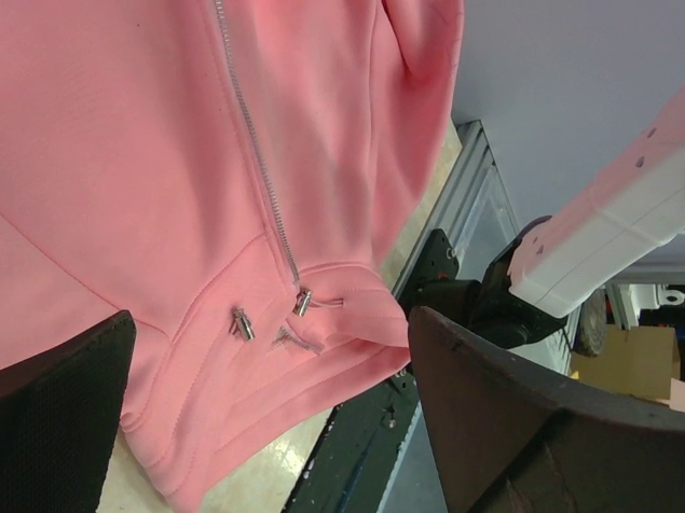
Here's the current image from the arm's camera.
[INFO] fingers closest to the zipper teeth @ (277, 221) or the metal zipper slider @ (302, 301): the zipper teeth
